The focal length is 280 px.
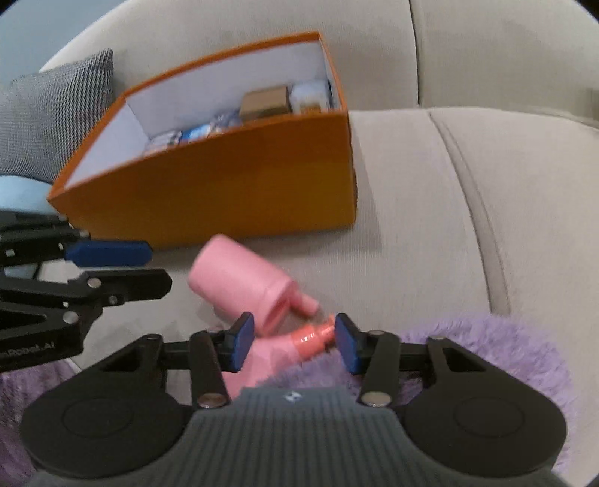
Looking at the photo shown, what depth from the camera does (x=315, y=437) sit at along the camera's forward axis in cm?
4.5

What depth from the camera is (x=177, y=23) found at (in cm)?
28.4

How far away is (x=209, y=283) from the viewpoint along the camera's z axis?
186 millimetres

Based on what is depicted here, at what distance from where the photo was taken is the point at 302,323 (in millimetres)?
205

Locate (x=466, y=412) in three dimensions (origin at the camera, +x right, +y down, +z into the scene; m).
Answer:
(0.038, 0.036, 0.046)

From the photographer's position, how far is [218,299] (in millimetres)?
185

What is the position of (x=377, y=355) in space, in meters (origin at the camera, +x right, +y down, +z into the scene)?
(0.025, 0.031, 0.077)

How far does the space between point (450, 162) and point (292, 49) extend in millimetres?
220

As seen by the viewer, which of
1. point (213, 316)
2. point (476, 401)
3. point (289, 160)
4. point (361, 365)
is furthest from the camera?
point (213, 316)

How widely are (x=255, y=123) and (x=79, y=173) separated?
0.827ft

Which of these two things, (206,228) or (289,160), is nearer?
(289,160)

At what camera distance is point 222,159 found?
178 millimetres

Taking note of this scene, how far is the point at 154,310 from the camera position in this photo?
0.793 feet

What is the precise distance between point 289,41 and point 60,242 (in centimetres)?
30.5

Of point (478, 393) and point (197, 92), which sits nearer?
point (478, 393)

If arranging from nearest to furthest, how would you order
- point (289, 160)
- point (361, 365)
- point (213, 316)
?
point (361, 365) → point (289, 160) → point (213, 316)

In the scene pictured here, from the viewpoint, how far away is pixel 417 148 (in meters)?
0.272

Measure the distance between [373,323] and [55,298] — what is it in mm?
201

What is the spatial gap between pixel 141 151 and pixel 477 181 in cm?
44.8

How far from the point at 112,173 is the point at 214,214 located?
3.66 inches

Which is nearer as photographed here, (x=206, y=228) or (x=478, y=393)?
(x=478, y=393)

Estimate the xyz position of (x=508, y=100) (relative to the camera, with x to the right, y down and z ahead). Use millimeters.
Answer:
(332, -234, 290)

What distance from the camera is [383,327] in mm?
194
